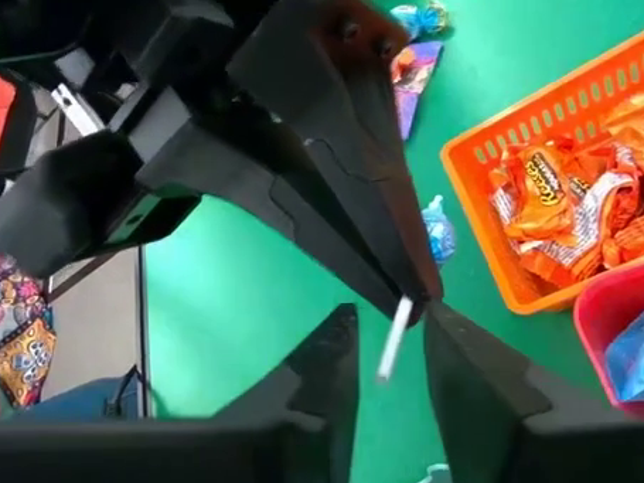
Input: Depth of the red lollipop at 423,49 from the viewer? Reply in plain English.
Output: I can't see the red lollipop here.
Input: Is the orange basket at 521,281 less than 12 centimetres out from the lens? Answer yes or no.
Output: No
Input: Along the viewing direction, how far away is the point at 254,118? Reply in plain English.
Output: Its depth is about 13.5 centimetres.
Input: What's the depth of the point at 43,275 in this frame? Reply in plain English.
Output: Roughly 14.7 centimetres.
